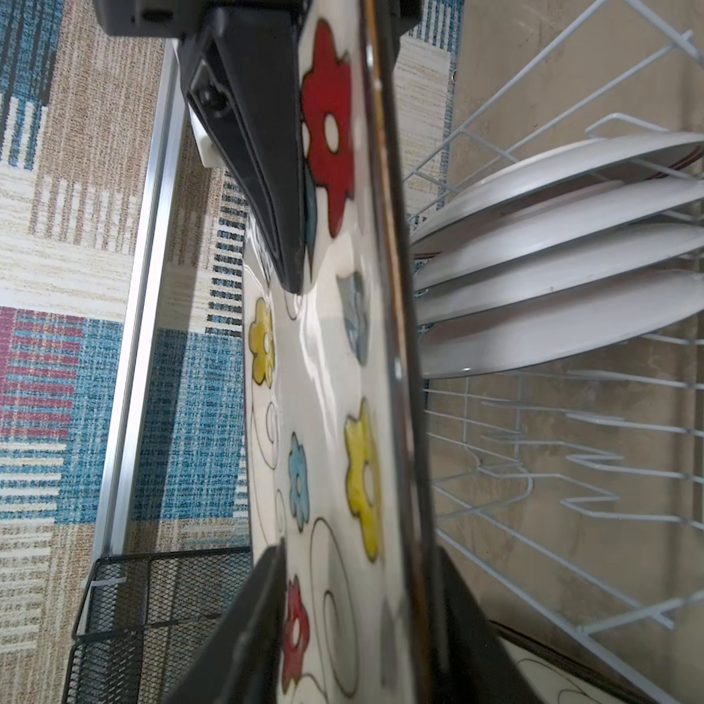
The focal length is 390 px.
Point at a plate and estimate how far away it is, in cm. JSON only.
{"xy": [589, 260], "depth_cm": 17.0}
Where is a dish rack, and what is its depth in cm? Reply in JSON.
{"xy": [491, 441], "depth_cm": 43.2}
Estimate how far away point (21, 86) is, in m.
0.435
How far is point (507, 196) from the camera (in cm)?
18.8
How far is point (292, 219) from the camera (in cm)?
12.3
